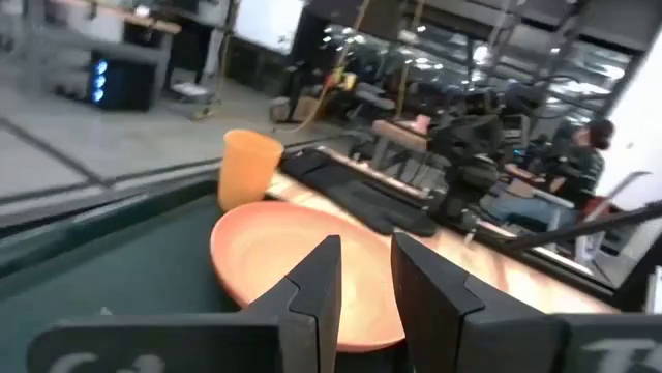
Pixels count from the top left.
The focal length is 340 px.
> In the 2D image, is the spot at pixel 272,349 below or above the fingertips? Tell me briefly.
The spot at pixel 272,349 appears below the fingertips in the 2D image.
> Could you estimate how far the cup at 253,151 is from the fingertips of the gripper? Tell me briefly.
Something like 406 millimetres.
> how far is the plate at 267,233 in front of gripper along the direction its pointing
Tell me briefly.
289 millimetres or so.
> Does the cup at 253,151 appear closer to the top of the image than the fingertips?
Yes.
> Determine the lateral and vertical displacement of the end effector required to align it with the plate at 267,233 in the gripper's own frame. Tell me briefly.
The gripper should go 97 millimetres left and 145 millimetres down.
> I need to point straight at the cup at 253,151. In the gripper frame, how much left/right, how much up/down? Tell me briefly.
Move 128 millimetres left and 59 millimetres down.
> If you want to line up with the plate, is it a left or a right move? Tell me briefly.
Looks like left.
